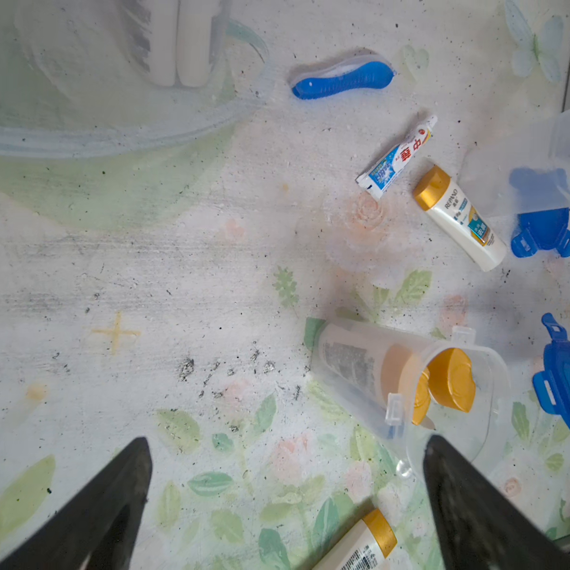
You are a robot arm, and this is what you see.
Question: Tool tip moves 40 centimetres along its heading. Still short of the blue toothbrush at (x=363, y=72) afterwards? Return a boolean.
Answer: False

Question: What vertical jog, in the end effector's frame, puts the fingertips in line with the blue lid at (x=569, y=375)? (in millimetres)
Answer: 112 millimetres down.

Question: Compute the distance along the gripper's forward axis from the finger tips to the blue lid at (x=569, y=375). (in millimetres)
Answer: Around 152 millimetres.

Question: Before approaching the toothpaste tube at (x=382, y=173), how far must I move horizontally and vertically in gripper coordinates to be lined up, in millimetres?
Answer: 89 millimetres to the right; 31 millimetres up.

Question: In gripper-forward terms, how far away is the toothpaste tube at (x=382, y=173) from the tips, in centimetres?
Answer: Around 25.8 centimetres.

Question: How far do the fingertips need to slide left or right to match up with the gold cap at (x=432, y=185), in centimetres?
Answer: 14.1 centimetres to the right.

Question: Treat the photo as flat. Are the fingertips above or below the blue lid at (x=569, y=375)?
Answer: Below.

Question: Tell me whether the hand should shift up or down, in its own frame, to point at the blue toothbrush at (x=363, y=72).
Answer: Up.

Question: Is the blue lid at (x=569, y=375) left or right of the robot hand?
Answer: Right.

